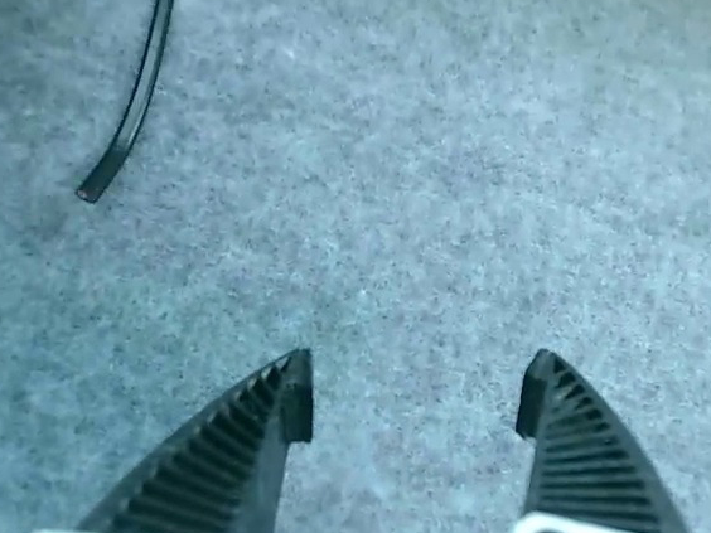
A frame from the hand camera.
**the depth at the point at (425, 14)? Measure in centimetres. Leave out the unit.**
20.5

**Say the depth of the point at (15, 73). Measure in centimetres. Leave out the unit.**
16.0

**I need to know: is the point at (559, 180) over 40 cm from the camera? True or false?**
False.

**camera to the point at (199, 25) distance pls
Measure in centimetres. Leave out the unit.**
18.0

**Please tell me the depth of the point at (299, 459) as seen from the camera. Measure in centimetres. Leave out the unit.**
15.2

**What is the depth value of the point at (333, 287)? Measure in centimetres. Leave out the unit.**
16.7

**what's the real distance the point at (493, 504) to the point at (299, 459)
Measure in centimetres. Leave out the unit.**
5.7

